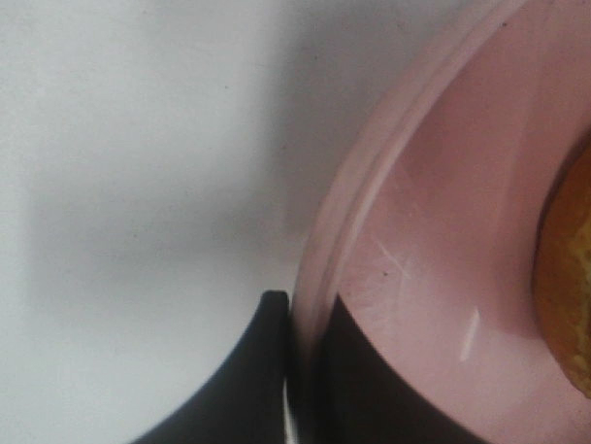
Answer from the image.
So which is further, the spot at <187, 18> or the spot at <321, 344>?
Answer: the spot at <187, 18>
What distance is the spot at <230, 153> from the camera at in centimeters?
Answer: 13.6 cm
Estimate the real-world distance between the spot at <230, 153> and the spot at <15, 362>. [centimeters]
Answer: 8.6 cm
